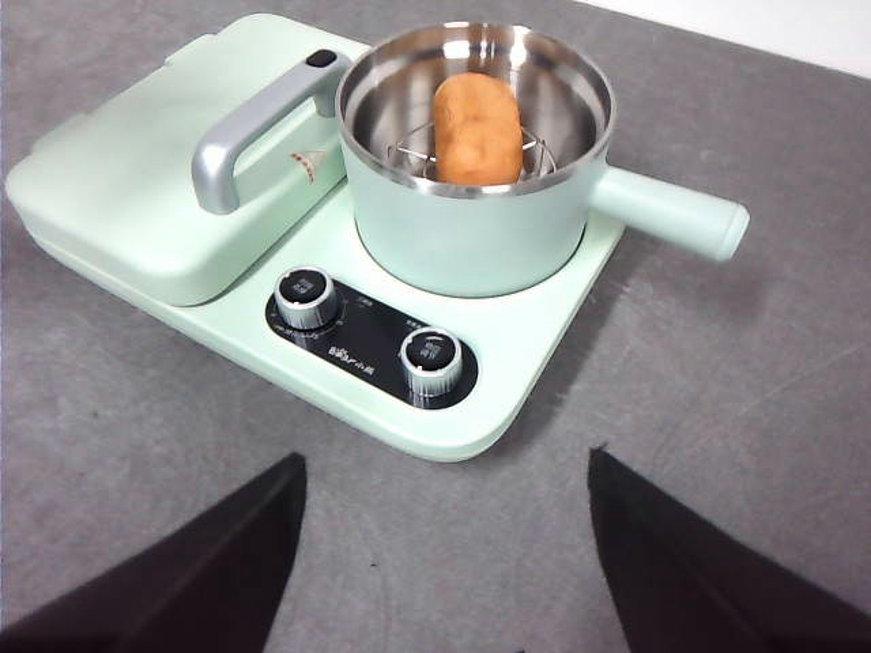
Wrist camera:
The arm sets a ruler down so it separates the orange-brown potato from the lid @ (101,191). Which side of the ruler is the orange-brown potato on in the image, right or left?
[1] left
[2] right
2
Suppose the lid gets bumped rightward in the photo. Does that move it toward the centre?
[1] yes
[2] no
1
